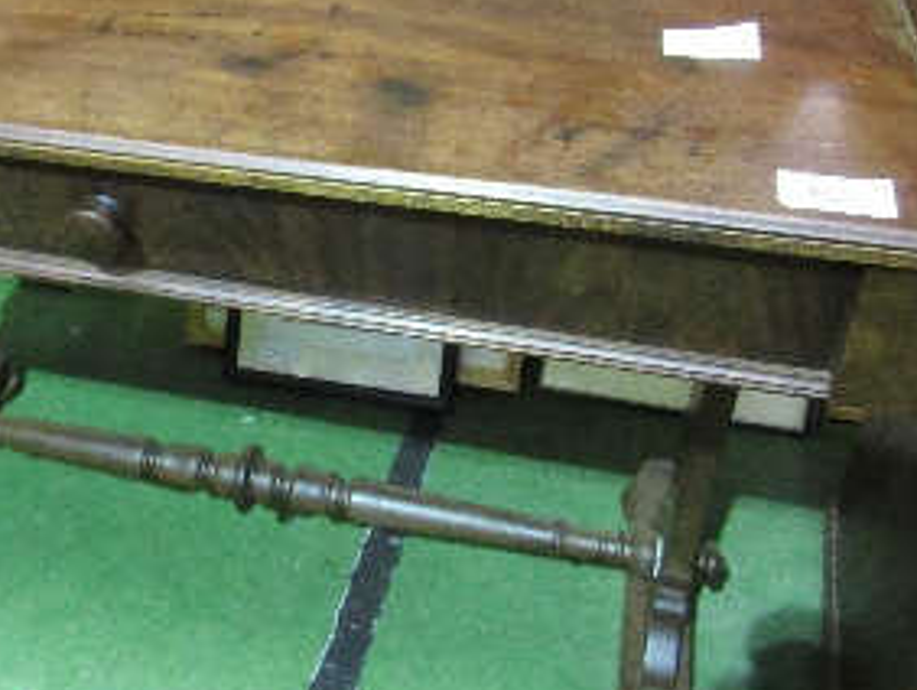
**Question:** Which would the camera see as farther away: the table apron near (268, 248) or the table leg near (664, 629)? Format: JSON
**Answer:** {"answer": "table leg"}

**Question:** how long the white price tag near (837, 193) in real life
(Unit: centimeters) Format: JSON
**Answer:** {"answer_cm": 7.8}

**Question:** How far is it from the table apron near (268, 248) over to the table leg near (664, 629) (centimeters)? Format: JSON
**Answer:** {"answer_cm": 67.9}

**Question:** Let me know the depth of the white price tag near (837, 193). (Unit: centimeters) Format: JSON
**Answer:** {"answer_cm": 102.4}

